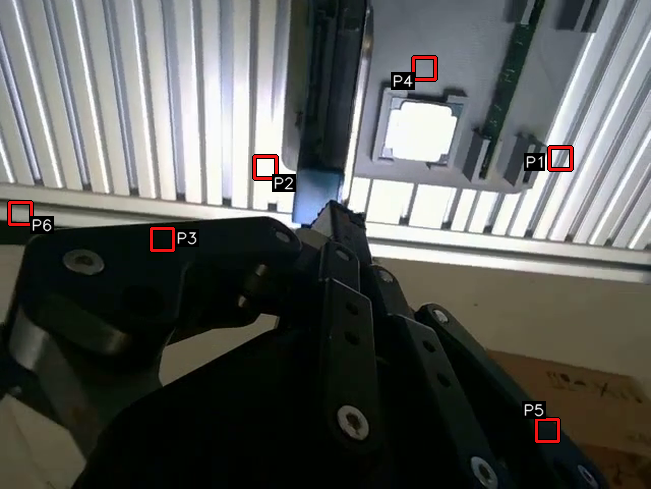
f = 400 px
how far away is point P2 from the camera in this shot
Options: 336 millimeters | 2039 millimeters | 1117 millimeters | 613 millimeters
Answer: 336 millimeters
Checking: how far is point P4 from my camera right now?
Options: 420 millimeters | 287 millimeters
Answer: 287 millimeters
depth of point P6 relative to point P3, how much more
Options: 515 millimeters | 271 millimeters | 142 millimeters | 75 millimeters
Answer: 271 millimeters
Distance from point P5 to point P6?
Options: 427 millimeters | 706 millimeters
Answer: 427 millimeters
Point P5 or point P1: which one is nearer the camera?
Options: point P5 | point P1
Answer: point P5
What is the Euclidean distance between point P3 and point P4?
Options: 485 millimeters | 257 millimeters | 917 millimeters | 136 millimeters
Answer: 257 millimeters
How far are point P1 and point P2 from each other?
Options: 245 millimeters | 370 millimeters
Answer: 245 millimeters
